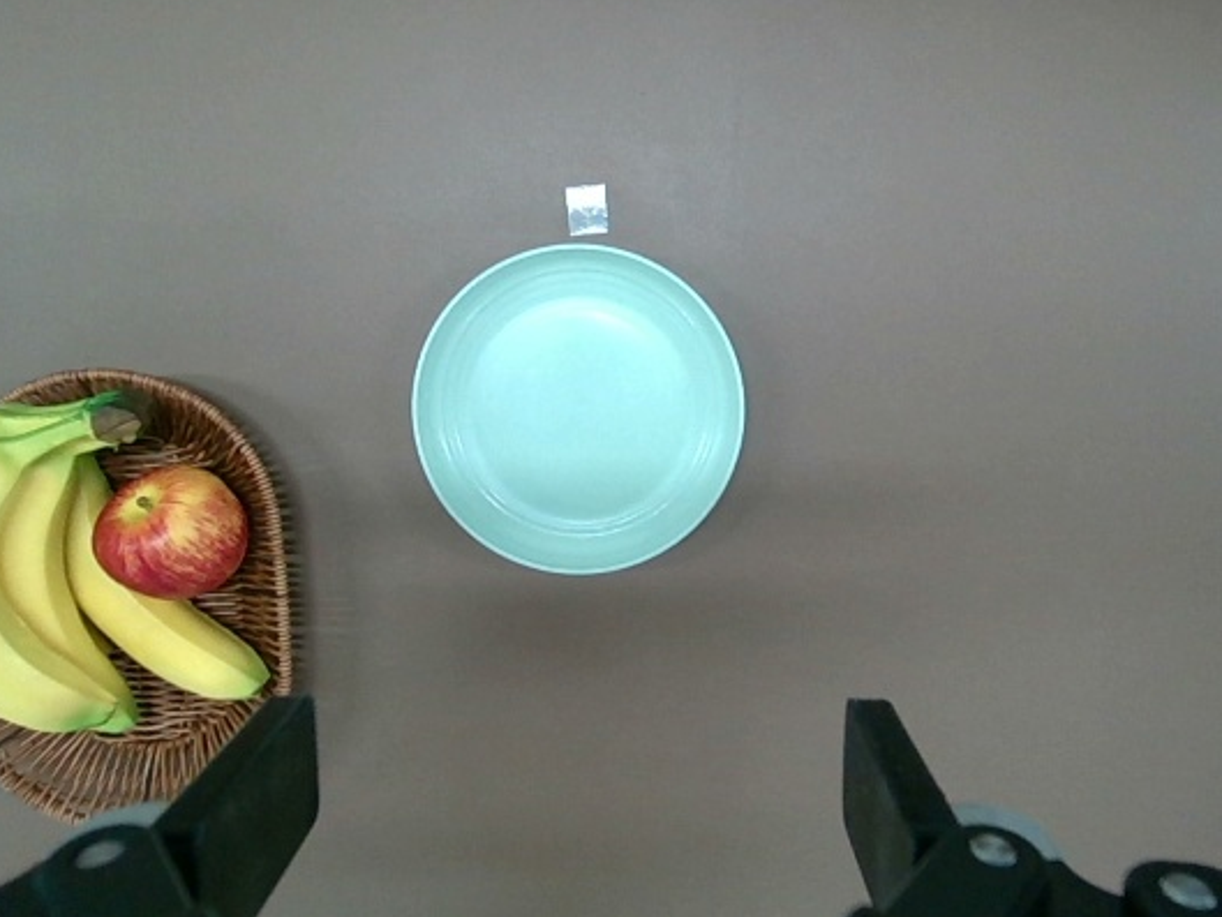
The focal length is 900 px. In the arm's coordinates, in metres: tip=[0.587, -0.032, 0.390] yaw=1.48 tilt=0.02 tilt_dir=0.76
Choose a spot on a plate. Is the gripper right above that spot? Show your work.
Plate: at (578, 393)
Going straight down, the gripper lands at: (614, 417)
Error right in the picture: about -0.021 m
Error up in the picture: about 0.015 m
Picture right, in the arm's axes = (cos(yaw), sin(yaw)) = (cos(1.48), sin(1.48)) = (0.091, 0.996)
Picture up, in the arm's axes = (-sin(yaw), cos(yaw)) = (-0.996, 0.091)
Move = error right * picture right + error up * picture up = -0.021 * (0.091, 0.996) + 0.015 * (-0.996, 0.091) = (-0.017, -0.020) m
New position = tip + move = (0.587, -0.032) + (-0.017, -0.020) = (0.570, -0.052) m
Distance to move = sqrt((-0.017)^2 + (-0.020)^2) = 0.026 m
Lined up (within 0.02 m)? 0.026 >= 0.02, so no
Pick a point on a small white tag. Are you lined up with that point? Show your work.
Small white tag: at (583, 197)
Going straight down, the gripper lands at: (614, 417)
Error right in the picture: about -0.016 m
Error up in the picture: about 0.133 m
Picture right, in the arm's axes = (cos(yaw), sin(yaw)) = (cos(1.48), sin(1.48)) = (0.091, 0.996)
Picture up, in the arm's axes = (-sin(yaw), cos(yaw)) = (-0.996, 0.091)
Move = error right * picture right + error up * picture up = -0.016 * (0.091, 0.996) + 0.133 * (-0.996, 0.091) = (-0.134, -0.004) m
New position = tip + move = (0.587, -0.032) + (-0.134, -0.004) = (0.453, -0.036) m
Distance to move = sqrt((-0.134)^2 + (-0.004)^2) = 0.134 m
Lined up (within 0.02 m)? 0.134 >= 0.02, so no
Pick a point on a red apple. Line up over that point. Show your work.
Red apple: at (174, 525)
Going straight down, the gripper lands at: (614, 417)
Error right in the picture: about -0.234 m
Error up in the picture: about -0.041 m
Picture right, in the arm's axes = (cos(yaw), sin(yaw)) = (cos(1.48), sin(1.48)) = (0.091, 0.996)
Picture up, in the arm's axes = (-sin(yaw), cos(yaw)) = (-0.996, 0.091)
Move = error right * picture right + error up * picture up = -0.234 * (0.091, 0.996) + (-0.041) * (-0.996, 0.091) = (0.020, -0.237) m
New position = tip + move = (0.587, -0.032) + (0.020, -0.237) = (0.607, -0.269) m
Distance to move = sqrt(0.020^2 + (-0.237)^2) = 0.238 m
Already lined up (within 0.02 m)? 0.238 >= 0.02, so no
